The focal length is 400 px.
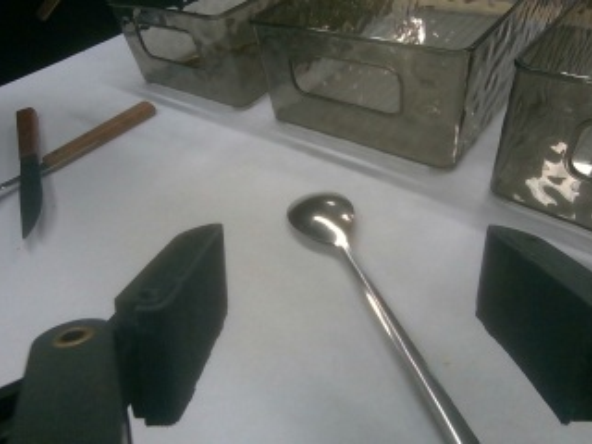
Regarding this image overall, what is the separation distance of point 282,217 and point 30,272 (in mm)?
153

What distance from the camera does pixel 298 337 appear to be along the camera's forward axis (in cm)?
18.6

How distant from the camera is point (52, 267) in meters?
0.246

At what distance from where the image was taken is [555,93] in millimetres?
168

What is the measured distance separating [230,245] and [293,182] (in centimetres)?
6.2

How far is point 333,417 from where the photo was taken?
0.520 ft

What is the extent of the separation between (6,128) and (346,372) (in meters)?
0.395

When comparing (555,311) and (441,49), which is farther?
(441,49)

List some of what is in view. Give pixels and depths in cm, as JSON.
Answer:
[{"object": "steel spoon", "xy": [359, 278], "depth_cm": 20.1}, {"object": "white bench", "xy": [248, 306], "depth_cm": 20.3}]

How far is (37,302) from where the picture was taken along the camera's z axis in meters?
0.228

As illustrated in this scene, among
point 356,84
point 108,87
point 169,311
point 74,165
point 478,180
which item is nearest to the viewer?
point 169,311

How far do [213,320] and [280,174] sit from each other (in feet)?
0.636

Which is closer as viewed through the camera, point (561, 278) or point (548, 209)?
point (561, 278)

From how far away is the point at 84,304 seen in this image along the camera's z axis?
222mm

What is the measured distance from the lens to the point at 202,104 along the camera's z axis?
361 millimetres

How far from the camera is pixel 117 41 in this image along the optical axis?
51.5 cm

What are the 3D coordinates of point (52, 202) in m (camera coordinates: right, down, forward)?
(-0.172, -0.014, 0.293)

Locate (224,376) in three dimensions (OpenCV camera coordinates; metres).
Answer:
(-0.031, 0.068, 0.179)
